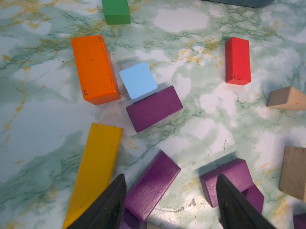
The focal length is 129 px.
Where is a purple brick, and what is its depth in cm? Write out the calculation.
Position in the image: (151, 186)
Edges: (139, 177), (163, 194)
Span in the image = √((163 - 139)² + (194 - 177)²) = 29 px
Real span ≈ 3.1 cm
Distance from the camera = focal length · real span / span in the image = 129 · 3.1 / 29 = 13.8 cm
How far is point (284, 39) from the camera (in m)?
0.226
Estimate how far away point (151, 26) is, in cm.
17.7
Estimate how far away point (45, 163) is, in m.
0.129
